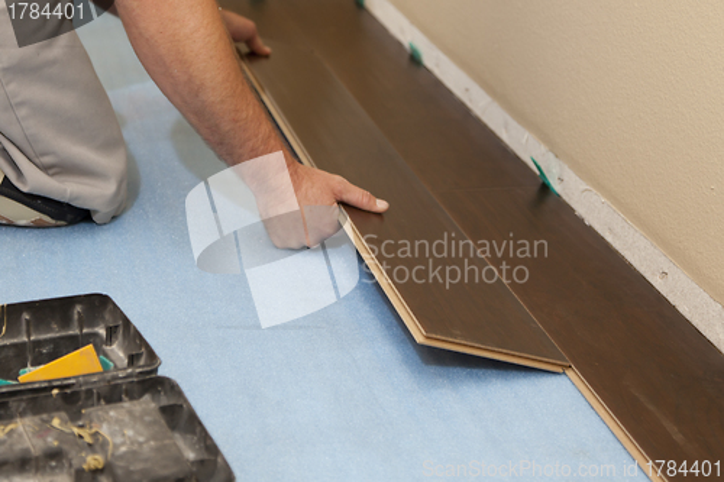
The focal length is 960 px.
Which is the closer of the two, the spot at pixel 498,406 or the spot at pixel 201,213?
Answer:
The spot at pixel 498,406
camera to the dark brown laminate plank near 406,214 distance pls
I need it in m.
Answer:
Approx. 1.42 m
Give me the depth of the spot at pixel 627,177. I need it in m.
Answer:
Approx. 1.43 m
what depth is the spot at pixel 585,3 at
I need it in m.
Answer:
Approx. 1.46 m
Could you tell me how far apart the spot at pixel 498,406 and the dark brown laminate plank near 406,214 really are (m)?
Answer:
Approx. 0.33 m
